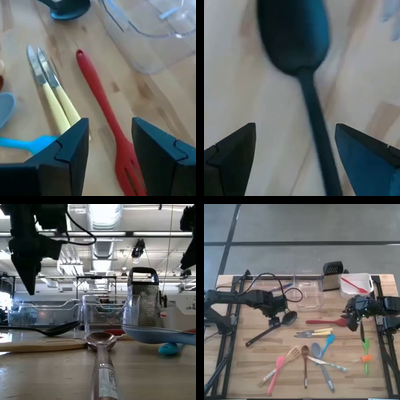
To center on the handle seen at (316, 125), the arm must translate right.
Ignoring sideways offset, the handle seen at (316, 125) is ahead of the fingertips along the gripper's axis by 0.089 m.
